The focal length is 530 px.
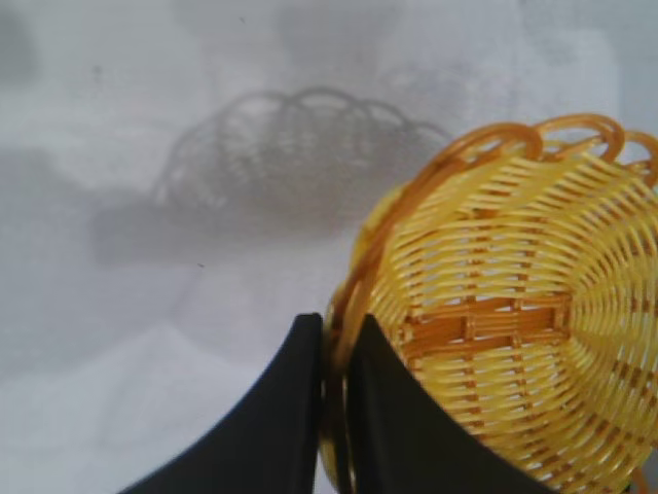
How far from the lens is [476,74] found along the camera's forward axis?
0.27m

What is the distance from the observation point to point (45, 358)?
20.4cm

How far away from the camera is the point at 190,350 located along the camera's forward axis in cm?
23.3

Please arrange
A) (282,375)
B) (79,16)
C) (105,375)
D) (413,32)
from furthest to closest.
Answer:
1. (413,32)
2. (105,375)
3. (79,16)
4. (282,375)

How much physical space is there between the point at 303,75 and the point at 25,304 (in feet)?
0.47

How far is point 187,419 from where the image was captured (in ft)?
0.78

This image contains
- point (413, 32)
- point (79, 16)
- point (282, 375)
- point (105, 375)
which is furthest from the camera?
point (413, 32)

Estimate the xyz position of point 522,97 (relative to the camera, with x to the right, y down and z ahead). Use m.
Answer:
(0.100, -0.073, 0.285)

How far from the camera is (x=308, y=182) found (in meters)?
0.24

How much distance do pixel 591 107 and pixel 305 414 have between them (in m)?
0.29

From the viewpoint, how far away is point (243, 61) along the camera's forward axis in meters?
0.22

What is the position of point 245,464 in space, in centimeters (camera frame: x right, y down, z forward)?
(-1.1, 2.9, 6.7)

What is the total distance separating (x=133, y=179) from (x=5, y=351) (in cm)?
7.8

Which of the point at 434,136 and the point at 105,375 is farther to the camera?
the point at 434,136

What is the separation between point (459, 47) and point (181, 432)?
222 mm

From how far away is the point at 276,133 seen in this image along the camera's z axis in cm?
23.2

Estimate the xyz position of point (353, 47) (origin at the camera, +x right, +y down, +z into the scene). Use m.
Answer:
(0.008, -0.082, 0.236)

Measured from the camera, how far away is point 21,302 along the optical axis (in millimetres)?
196

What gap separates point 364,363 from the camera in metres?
0.10

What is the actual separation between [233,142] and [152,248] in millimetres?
55

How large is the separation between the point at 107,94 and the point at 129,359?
106 millimetres

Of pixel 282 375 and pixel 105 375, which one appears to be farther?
pixel 105 375

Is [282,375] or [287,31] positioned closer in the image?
[282,375]
